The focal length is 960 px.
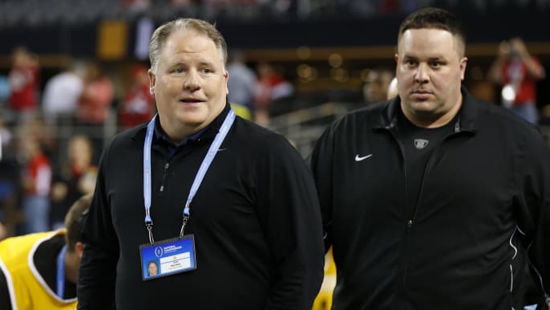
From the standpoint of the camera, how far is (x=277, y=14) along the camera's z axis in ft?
61.6

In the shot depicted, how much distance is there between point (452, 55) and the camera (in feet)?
12.4

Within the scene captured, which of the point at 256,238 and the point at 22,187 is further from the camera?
the point at 22,187

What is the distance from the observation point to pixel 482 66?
2024cm

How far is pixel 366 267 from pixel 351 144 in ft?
1.66

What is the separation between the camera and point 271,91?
597 inches

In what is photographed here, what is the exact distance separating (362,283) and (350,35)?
1461cm

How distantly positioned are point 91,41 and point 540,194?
1801cm

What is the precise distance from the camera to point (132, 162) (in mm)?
3373

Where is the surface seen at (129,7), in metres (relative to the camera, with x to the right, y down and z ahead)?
(-3.18, -3.21, 20.92)

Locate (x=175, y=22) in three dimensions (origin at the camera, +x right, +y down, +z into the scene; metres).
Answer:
(-0.34, -0.46, 3.30)

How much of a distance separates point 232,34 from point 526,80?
29.7ft

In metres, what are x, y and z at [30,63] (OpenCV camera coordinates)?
(-4.11, -1.53, 16.12)

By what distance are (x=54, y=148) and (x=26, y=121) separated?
34.5 inches

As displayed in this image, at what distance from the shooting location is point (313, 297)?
3145 mm

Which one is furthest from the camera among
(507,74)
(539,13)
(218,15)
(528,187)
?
(218,15)

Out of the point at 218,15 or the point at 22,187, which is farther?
the point at 218,15

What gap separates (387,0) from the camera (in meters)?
17.3

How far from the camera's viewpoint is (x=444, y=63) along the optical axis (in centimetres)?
375

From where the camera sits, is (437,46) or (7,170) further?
(7,170)

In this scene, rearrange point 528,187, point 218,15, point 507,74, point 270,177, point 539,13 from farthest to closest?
1. point 218,15
2. point 539,13
3. point 507,74
4. point 528,187
5. point 270,177

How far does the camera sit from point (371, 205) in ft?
12.2

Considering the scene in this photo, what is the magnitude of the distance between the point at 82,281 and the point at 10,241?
1.12m
